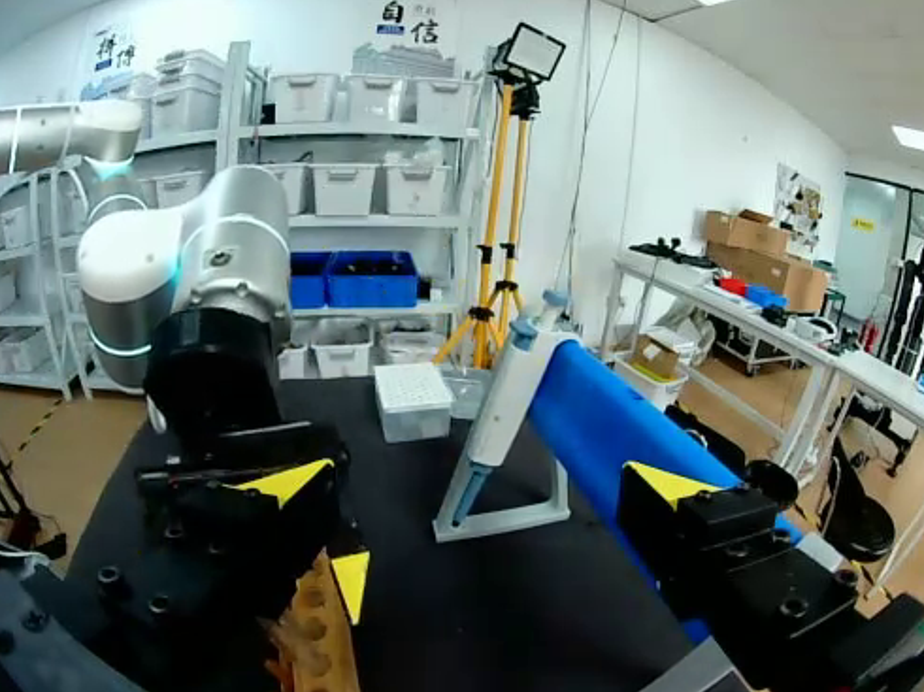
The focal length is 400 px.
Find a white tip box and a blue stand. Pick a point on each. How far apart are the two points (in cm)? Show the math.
White tip box: at (413, 402), depth ≈ 56.1 cm
Blue stand: at (549, 513), depth ≈ 43.7 cm
Offset in the image plane ≈ 21.4 cm
Depth offset = 56.1 - 43.7 = 12.4 cm
Total distance = √(offset in the image plane² + depth offset²) = √(21.4² + 12.4²) = 24.7 cm
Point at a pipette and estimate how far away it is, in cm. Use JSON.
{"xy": [502, 417], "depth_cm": 29.2}
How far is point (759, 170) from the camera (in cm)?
291.7
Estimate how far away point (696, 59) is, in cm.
235.5
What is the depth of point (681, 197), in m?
2.762
